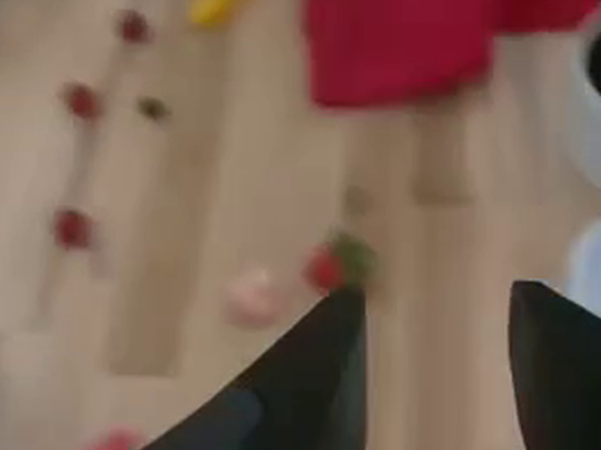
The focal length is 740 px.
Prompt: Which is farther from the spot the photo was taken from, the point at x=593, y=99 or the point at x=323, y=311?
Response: The point at x=593, y=99

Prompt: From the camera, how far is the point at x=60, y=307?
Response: 47.9 centimetres

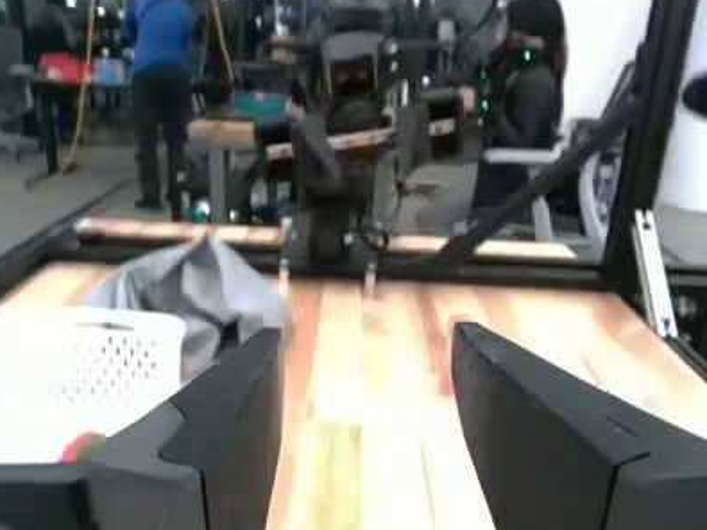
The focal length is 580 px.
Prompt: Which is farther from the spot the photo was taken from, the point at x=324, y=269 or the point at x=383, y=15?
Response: The point at x=324, y=269

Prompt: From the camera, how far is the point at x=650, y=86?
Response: 66.5 centimetres

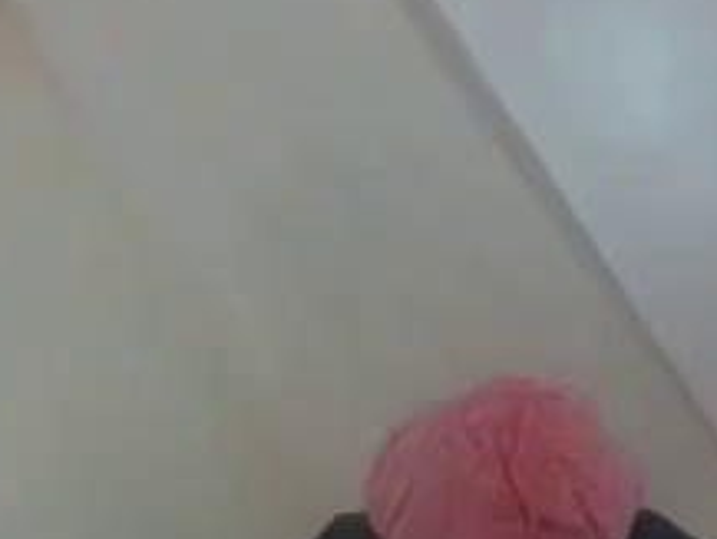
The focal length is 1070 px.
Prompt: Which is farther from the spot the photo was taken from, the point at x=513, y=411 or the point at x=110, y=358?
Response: The point at x=110, y=358

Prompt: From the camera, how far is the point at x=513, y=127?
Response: 13.3 centimetres

